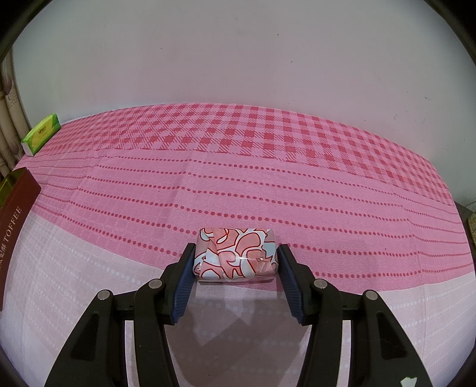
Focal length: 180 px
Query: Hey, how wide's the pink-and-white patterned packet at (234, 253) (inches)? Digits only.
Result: 1.3
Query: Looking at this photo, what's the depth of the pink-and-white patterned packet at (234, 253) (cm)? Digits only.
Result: 10.2
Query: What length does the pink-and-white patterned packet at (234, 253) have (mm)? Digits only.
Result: 48
